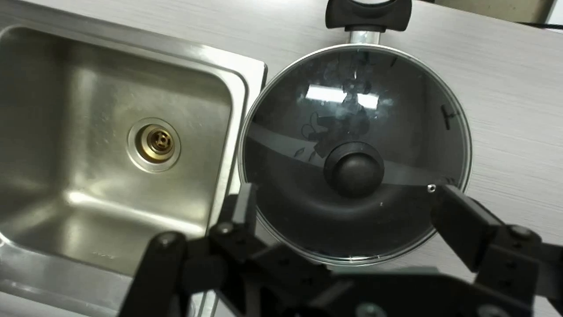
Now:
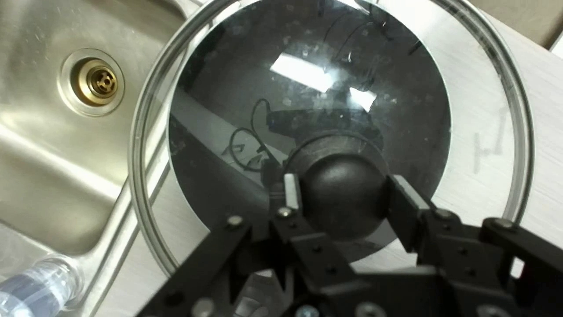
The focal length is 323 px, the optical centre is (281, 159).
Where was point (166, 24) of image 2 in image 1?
[200, 83]
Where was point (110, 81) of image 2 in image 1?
[165, 138]
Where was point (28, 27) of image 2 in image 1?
[95, 115]
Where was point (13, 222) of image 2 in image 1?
[131, 271]
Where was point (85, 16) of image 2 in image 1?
[136, 93]
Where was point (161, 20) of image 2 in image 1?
[195, 81]
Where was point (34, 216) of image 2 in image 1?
hidden
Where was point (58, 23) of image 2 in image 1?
[117, 105]
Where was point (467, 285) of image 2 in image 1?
on the gripper
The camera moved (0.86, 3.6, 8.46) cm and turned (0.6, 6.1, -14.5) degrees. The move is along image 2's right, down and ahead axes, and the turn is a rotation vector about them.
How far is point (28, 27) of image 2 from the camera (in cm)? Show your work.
Same point in image 1: (95, 115)
Lens distortion: small
Without the rotation = (95, 115) rotated by (-0.6, -6.1, 14.5) degrees = (65, 63)
Parallax in x = 65 - 28 = 37 px
Pixels from centre = 65 - 281 = -216 px
Depth = (focal length * move right - pixels from centre * move ahead) / parallax = (323 * 0.86 - (-216) * 8.46) / 37 = (277.78 - (-1827.36)) / 37 = 2105.14 / 37 = 56.9 cm
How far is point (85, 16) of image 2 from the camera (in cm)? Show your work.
Same point in image 1: (136, 93)
Lens distortion: small
Without the rotation = (136, 93) rotated by (-0.6, -6.1, 14.5) degrees = (116, 53)
Parallax in y = 53 - 16 = 37 px
Pixels from centre = 53 - 159 = -106 px
Depth = (focal length * move down - pixels from centre * move ahead) / parallax = (323 * 3.6 - (-106) * 8.46) / 37 = (1162.8 - (-896.76)) / 37 = 2059.56 / 37 = 55.7 cm
